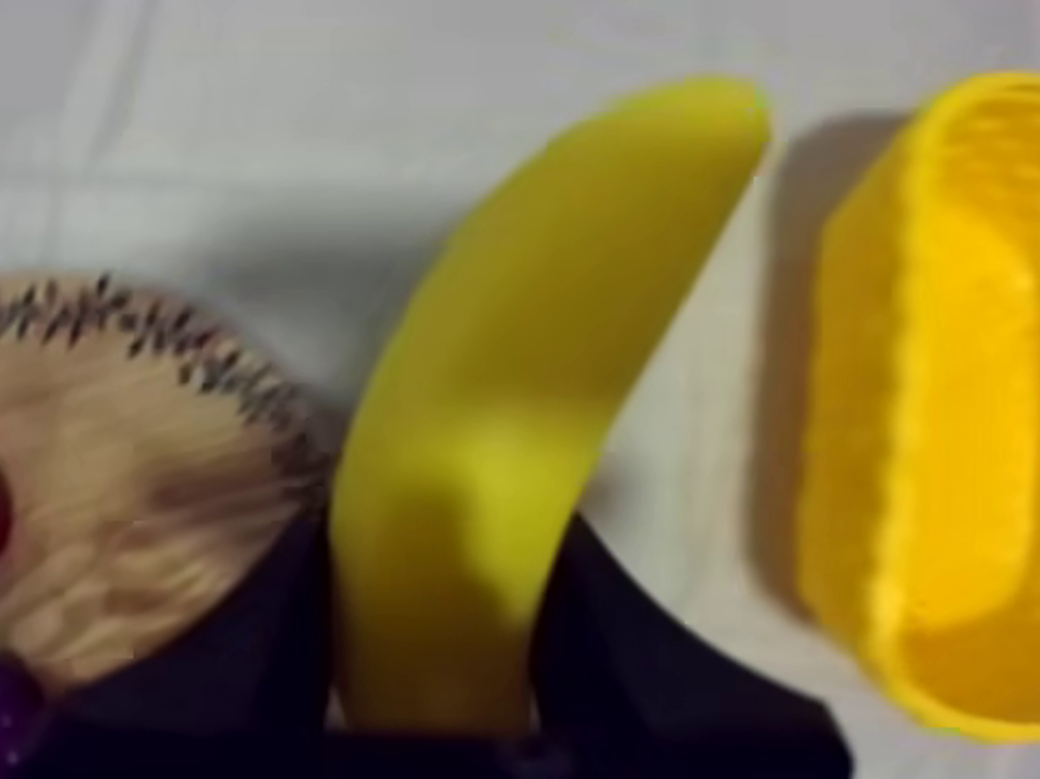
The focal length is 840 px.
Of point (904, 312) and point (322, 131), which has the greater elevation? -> point (904, 312)
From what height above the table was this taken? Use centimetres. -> 31
